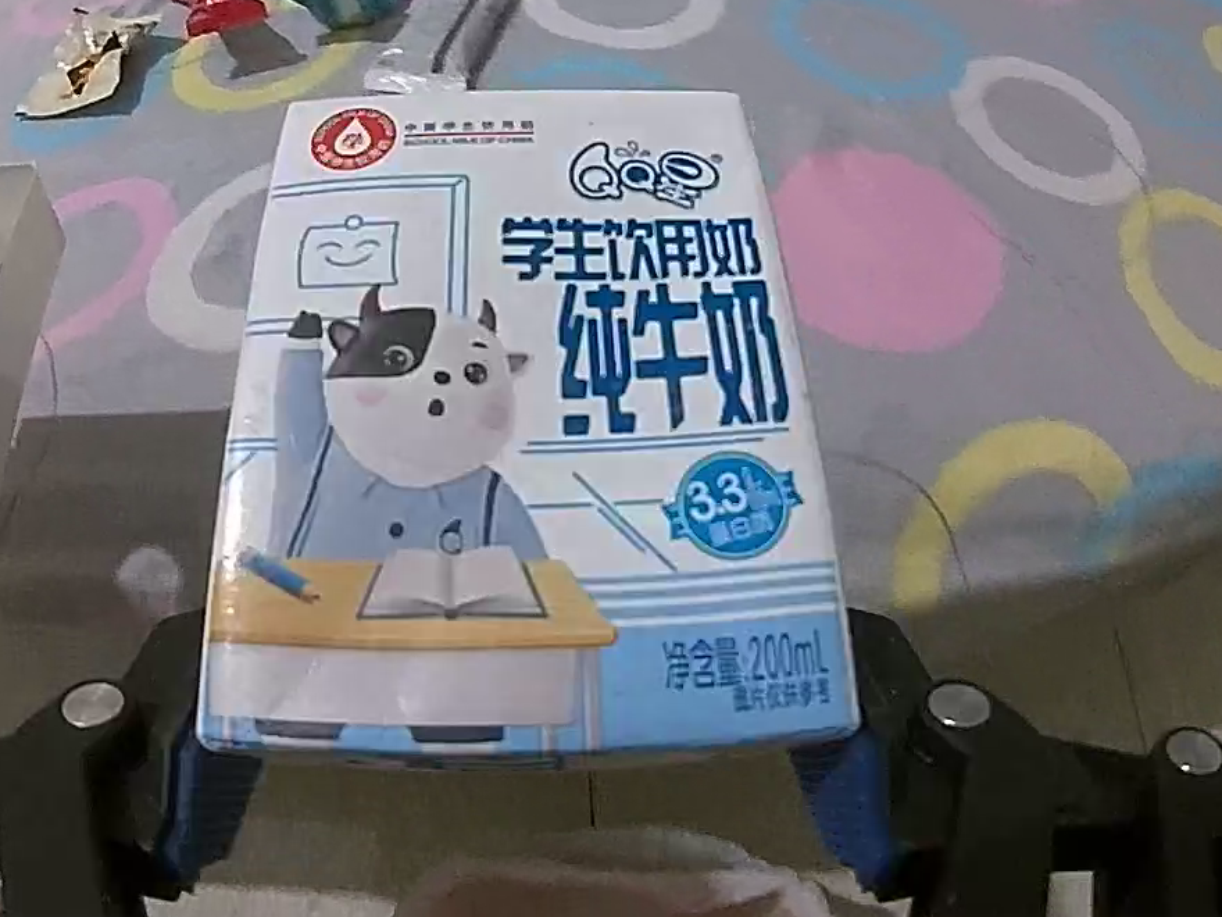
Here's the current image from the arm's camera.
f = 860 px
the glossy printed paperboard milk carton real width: 2.3 inches
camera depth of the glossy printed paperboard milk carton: 3.4 inches
